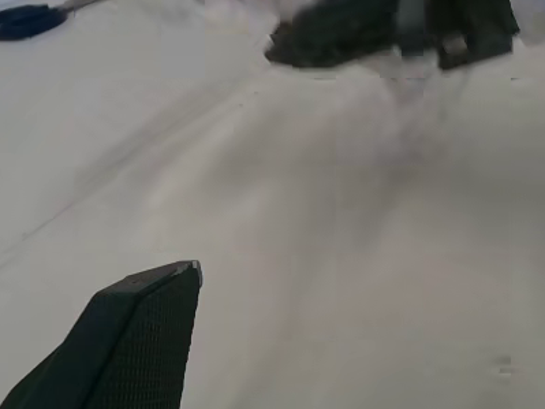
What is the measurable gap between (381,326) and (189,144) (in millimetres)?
184

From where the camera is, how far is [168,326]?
86 mm

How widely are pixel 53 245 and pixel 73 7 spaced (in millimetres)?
441

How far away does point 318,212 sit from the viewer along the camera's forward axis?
254 millimetres

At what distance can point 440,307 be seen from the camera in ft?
0.644

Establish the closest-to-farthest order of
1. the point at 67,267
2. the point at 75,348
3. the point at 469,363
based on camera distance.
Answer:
the point at 75,348, the point at 469,363, the point at 67,267

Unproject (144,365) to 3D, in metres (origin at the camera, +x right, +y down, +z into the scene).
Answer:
(-0.018, 0.022, 0.076)

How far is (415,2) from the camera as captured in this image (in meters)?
0.192

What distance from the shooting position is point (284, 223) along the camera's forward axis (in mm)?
251

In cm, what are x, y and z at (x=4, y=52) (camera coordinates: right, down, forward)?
(-24.2, -13.8, 52.7)

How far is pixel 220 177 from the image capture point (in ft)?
0.973

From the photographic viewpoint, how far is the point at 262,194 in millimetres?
275

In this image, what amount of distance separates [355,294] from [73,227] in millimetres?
147

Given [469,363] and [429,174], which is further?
[429,174]

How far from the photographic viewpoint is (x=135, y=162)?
1.052 feet

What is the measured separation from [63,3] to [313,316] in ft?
1.889

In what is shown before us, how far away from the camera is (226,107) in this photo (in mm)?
369

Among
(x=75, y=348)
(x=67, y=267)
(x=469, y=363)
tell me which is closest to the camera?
(x=75, y=348)

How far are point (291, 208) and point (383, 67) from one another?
78mm

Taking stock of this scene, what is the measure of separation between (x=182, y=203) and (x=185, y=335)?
0.622ft

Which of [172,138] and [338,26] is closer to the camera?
[338,26]

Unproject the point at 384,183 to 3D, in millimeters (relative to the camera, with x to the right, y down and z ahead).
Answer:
(56, -10, 266)

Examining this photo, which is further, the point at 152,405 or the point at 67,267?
the point at 67,267
